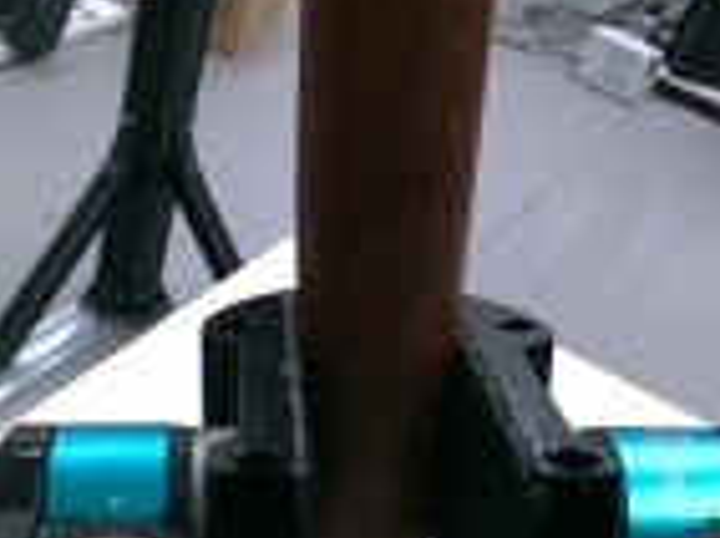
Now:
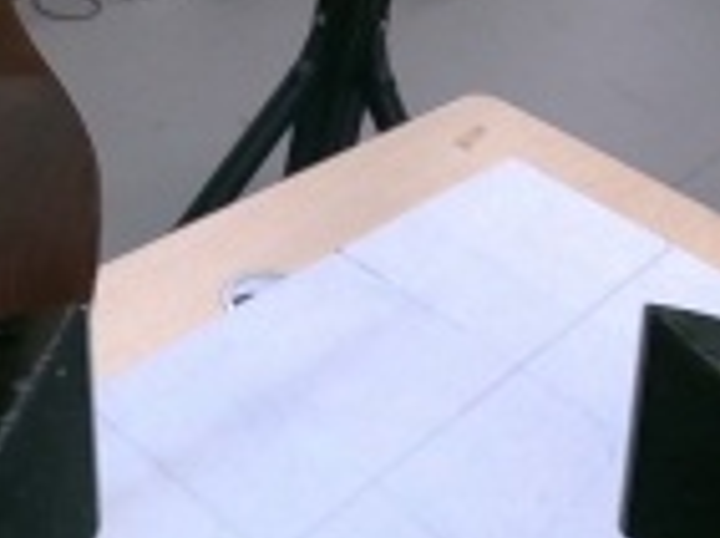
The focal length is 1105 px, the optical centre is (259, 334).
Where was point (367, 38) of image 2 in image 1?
[175, 136]
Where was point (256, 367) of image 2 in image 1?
out of view
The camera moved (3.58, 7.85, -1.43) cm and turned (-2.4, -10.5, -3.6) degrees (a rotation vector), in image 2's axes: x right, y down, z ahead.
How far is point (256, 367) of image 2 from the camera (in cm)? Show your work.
In image 1: out of view, so can't triangulate
Estimated depth ≈ 57.4 cm
